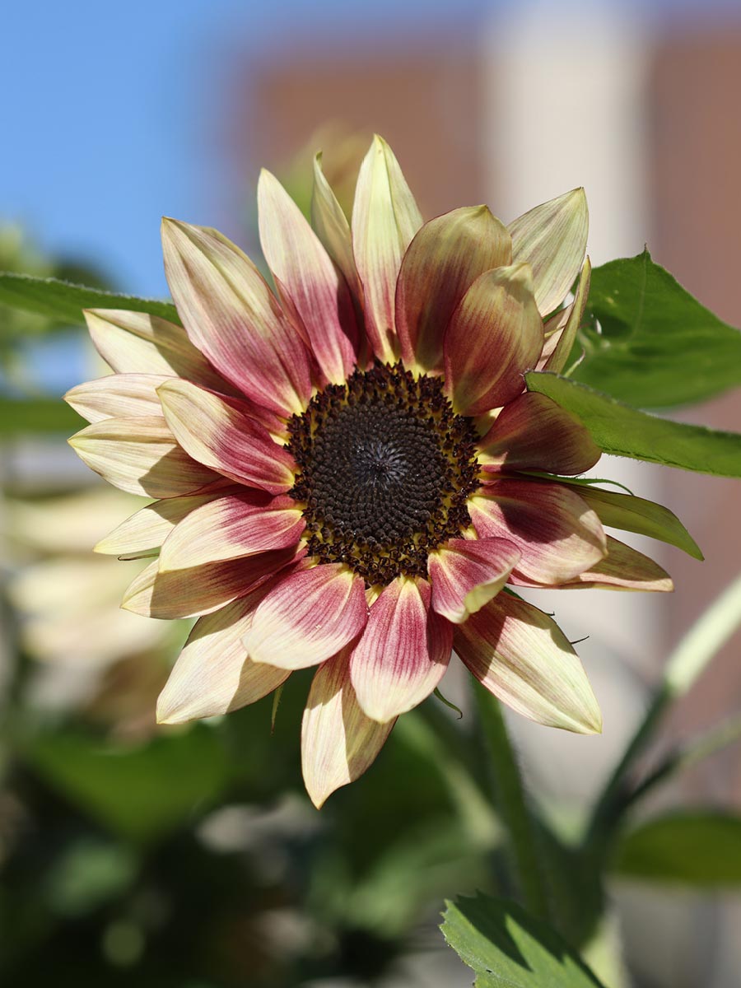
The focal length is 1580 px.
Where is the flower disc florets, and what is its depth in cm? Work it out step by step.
Position in the image: (382, 473)
Opposite edges: (379, 583), (386, 364)
Size in pixels = sqrt((386 - 379)^2 + (583 - 364)^2) = 219 px
Real size ≈ 4.8 cm
Depth = focal length * real size / size in pixels = 1580 * 4.8 / 219 = 34.6 cm
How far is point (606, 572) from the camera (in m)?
0.30
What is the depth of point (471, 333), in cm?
31.3
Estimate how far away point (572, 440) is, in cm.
30.2
